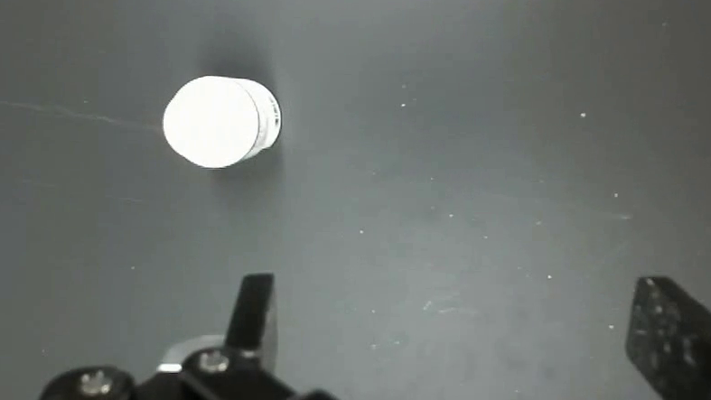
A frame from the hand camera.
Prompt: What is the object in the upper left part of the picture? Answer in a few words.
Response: A small white container with a round top

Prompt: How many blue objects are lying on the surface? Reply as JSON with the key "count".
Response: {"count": 0}

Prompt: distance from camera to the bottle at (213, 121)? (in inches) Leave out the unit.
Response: 16.0

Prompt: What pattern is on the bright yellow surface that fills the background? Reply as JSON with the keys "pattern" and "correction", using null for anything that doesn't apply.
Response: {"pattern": null, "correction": "The surface is dark grey, not bright yellow, and it is plain apart from small specks and faint scratches."}

